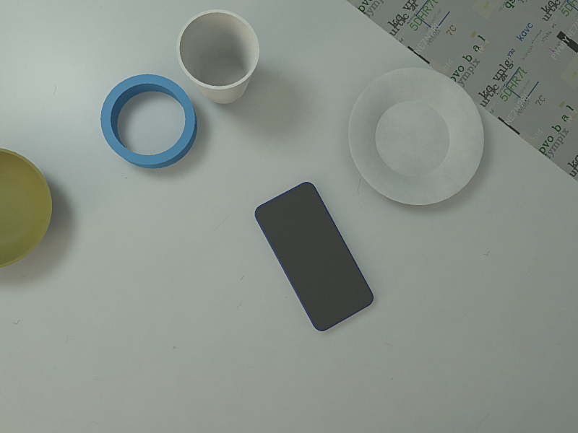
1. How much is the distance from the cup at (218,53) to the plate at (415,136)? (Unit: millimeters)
238 millimetres
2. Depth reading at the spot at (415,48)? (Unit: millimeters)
1340 millimetres
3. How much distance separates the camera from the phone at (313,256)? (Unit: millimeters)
498 millimetres
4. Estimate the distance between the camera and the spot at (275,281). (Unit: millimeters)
501 millimetres
